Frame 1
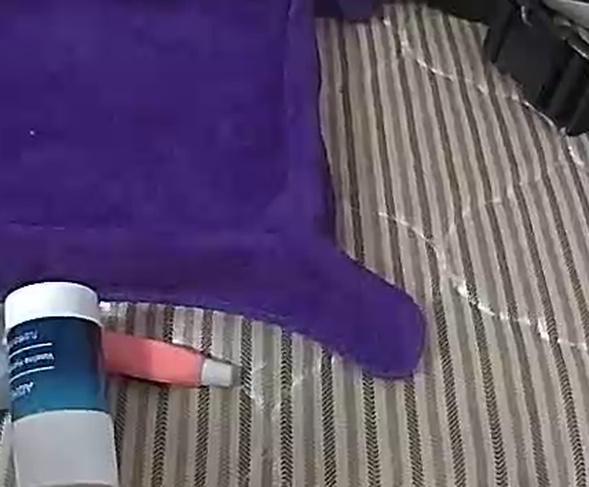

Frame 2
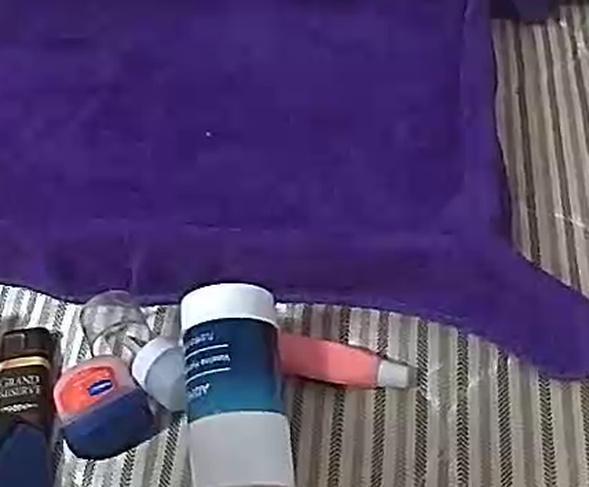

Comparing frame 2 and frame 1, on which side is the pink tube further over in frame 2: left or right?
right
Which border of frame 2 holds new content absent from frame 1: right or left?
left
